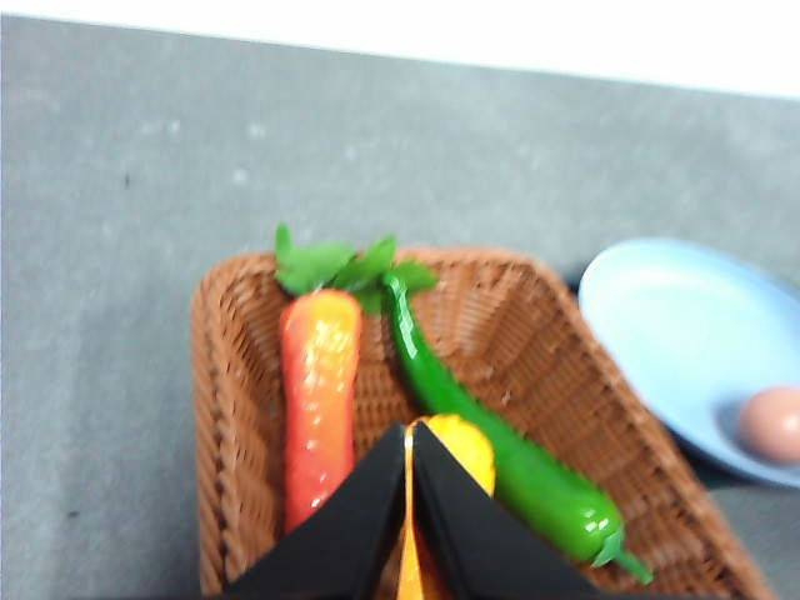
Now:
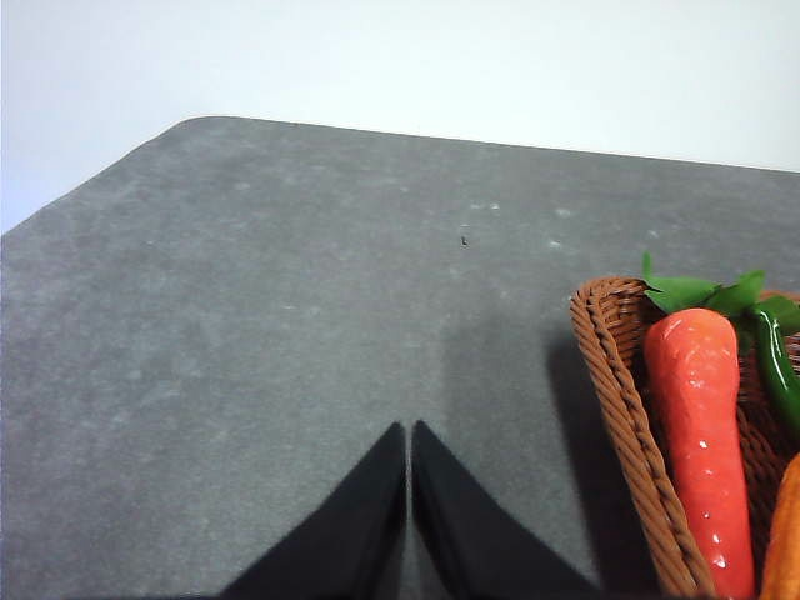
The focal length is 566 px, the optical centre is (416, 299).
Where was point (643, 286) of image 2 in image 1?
[275, 265]
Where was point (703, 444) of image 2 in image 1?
[310, 446]
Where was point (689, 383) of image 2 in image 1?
[303, 380]
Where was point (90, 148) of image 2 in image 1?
out of view
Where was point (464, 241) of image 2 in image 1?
[127, 182]
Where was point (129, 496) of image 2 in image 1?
out of view
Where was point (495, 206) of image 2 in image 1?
[175, 127]
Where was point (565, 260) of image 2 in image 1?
[249, 198]
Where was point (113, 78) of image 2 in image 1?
out of view
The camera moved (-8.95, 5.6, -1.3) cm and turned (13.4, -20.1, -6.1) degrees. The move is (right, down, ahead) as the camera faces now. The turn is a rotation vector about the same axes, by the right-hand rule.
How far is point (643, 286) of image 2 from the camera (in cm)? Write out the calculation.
Same point in image 1: (275, 265)
Lens distortion: small
Without the rotation = (275, 265) rotated by (-13.4, 20.1, 6.1) degrees = (474, 395)
Shift in x = 474 - 643 = -169 px
Pixels from centre = 474 - 416 = 58 px
Depth = (focal length * move right - pixels from centre * move ahead) / shift = (566 * (-8.95) - 58 * (-1.3)) / (-169) = (-5065.7 - (-75.4)) / (-169) = -4990.3 / (-169) = 29.5 cm
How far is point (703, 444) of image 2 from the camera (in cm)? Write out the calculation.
Same point in image 1: (310, 446)
Lens distortion: small
Without the rotation = (310, 446) rotated by (-13.4, 20.1, 6.1) degrees = (487, 596)
Shift in x = 487 - 703 = -216 px
Pixels from centre = 487 - 416 = 71 px
Depth = (focal length * move right - pixels from centre * move ahead) / shift = (566 * (-8.95) - 71 * (-1.3)) / (-216) = (-5065.7 - (-92.3)) / (-216) = -4973.4 / (-216) = 23.0 cm
